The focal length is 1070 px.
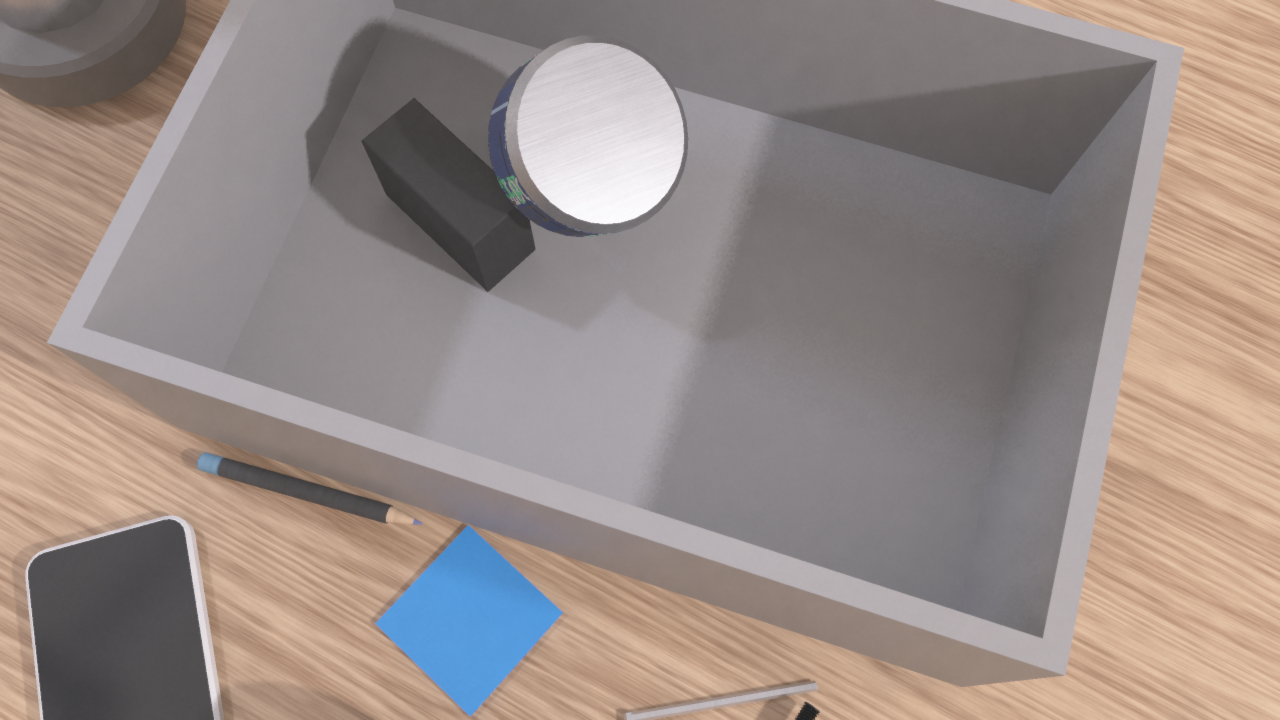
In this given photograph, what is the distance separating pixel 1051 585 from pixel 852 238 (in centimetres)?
22.2

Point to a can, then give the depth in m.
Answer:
(588,137), 0.458 m

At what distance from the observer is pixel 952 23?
456mm

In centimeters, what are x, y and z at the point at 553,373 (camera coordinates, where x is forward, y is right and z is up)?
(51.6, -4.2, -0.6)

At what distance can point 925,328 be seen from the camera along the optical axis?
52.5 centimetres

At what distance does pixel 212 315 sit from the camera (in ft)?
1.605

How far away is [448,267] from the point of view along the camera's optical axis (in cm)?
53.3

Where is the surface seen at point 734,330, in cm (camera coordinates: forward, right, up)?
(52.3, 4.6, 1.4)

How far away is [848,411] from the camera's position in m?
0.511

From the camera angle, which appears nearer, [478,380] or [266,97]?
[266,97]

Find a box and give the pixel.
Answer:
(449,194)

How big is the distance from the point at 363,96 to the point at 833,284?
264 millimetres

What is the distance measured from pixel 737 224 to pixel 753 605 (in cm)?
19.6

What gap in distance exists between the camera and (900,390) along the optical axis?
51.4 cm

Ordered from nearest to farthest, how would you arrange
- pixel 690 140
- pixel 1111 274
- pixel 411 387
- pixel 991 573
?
pixel 1111 274, pixel 991 573, pixel 411 387, pixel 690 140

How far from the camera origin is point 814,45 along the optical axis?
49.9cm

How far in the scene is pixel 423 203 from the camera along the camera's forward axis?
0.490 metres

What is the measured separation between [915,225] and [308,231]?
306mm

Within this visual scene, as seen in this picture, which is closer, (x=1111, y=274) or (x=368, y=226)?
(x=1111, y=274)
